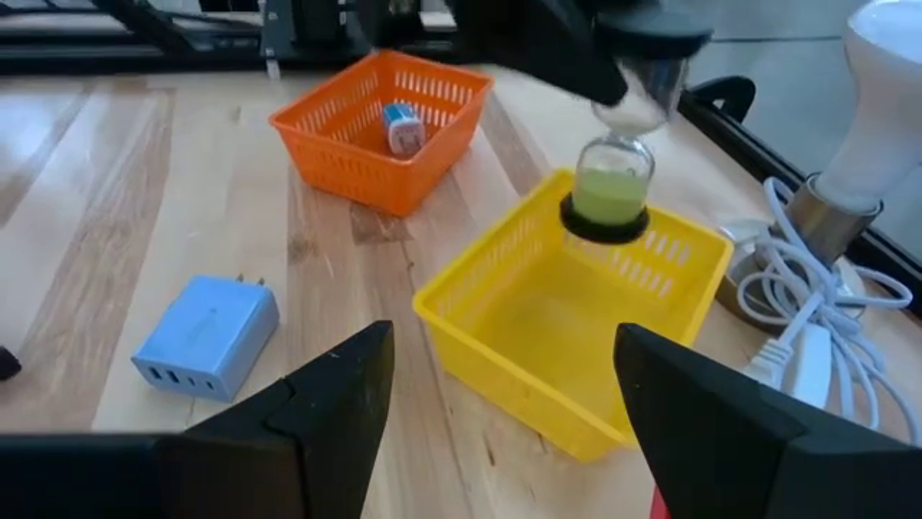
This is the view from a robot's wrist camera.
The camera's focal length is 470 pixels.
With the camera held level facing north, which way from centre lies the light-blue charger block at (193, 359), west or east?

West.

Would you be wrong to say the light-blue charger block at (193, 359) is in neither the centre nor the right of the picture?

No.

